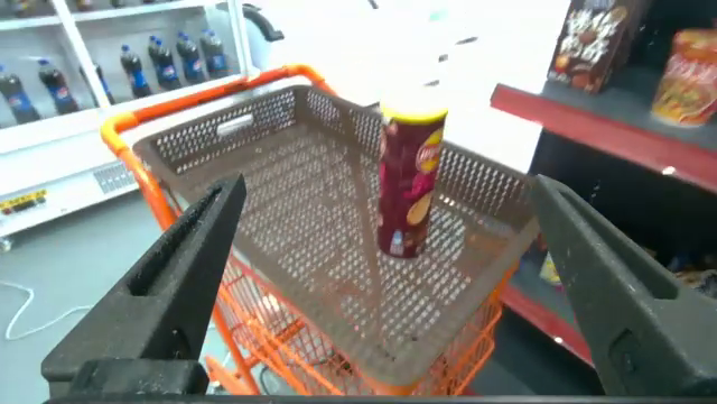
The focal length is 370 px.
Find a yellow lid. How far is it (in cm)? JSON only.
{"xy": [415, 106], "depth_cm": 36.8}
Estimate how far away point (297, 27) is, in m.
1.760
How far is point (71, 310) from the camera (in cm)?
150.7
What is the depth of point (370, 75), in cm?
204.2
